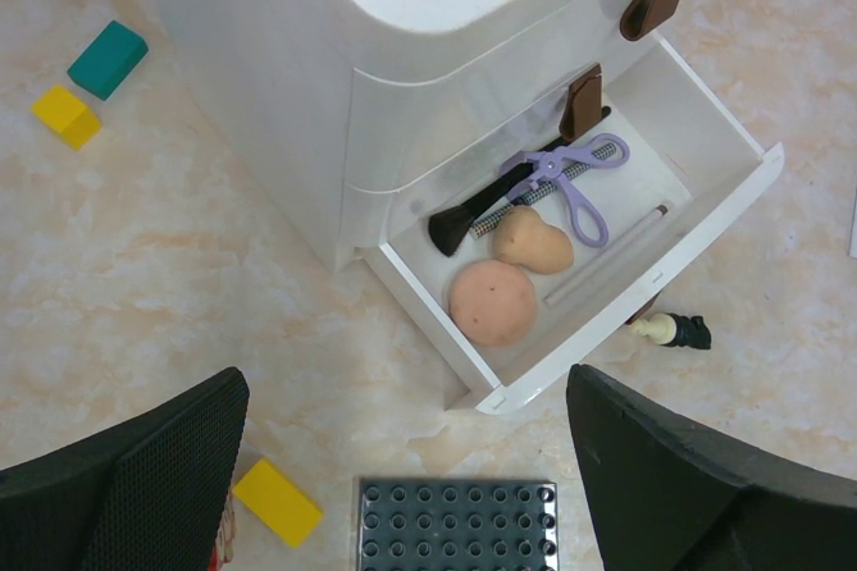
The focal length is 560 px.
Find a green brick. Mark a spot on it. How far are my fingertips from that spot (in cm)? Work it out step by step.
Where the fingertips would meet: pixel (406, 379), depth ≈ 14.9 cm
Green brick: pixel (108, 60), depth ≈ 36.6 cm
Forward = object depth - fingertip depth = 36.6 - 14.9 = 21.7 cm
Right of the fingertips ≈ -19.9 cm
Down from the fingertips ≈ -18.4 cm
Total distance = √(forward² + right² + down²) = √(21.7² + (-19.9)² + (-18.4)²) = 34.7 cm
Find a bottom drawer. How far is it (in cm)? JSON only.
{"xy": [701, 169], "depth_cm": 39.4}
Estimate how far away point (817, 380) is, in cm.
41.0
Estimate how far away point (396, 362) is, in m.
0.367
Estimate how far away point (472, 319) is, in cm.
35.7
